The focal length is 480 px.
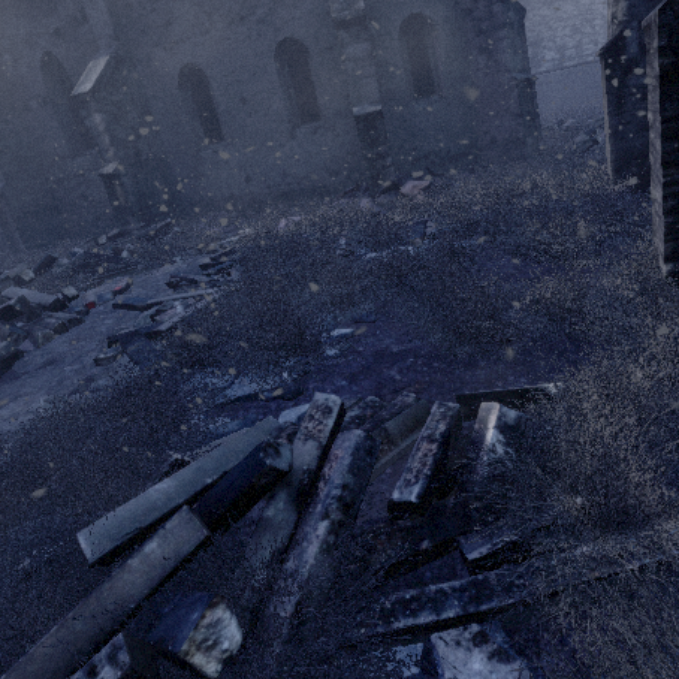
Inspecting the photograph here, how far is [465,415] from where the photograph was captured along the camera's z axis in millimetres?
3064

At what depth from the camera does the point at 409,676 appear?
1765 mm

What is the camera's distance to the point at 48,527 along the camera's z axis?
8.99 ft

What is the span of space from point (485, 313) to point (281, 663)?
9.58 ft

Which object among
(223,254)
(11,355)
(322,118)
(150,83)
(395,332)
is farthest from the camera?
(150,83)

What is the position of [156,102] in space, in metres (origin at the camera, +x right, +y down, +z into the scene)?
(-4.82, -6.33, 12.57)

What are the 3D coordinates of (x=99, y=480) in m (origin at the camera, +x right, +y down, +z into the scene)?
(-1.34, 0.78, 2.93)

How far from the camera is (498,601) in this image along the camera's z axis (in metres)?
1.95

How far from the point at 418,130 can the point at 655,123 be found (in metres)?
8.70

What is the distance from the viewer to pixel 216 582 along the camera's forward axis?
207 centimetres

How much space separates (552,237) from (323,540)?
4524 millimetres

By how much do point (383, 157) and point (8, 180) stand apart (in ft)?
36.2

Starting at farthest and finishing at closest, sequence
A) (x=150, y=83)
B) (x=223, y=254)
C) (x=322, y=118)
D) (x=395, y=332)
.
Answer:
(x=150, y=83) > (x=322, y=118) > (x=223, y=254) > (x=395, y=332)

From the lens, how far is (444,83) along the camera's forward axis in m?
10.9

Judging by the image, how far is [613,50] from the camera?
6.07m

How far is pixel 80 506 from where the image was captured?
276 cm

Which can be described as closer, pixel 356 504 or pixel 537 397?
pixel 356 504

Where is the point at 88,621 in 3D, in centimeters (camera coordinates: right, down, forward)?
(-93, 105, 203)

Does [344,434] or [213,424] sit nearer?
[344,434]

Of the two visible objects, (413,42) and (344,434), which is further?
(413,42)

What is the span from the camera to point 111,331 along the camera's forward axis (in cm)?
648

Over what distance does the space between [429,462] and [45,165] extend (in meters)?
16.3

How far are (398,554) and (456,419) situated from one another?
773mm
